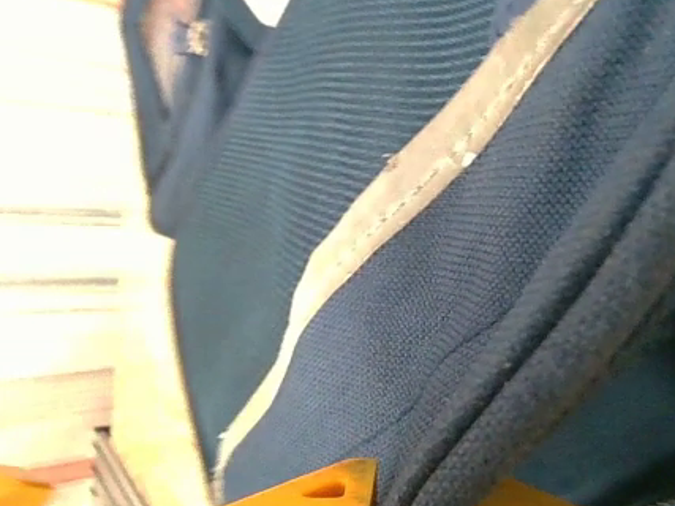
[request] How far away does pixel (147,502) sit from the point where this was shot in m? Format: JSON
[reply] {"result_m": 0.595}
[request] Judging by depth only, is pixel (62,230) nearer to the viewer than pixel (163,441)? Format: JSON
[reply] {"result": false}
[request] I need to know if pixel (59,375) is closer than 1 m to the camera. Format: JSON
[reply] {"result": true}
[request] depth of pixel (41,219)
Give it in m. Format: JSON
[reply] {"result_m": 0.647}
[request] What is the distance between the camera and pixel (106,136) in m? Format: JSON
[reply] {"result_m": 0.660}
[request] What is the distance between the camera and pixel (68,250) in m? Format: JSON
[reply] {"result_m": 0.669}
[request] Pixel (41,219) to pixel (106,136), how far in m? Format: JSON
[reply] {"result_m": 0.104}
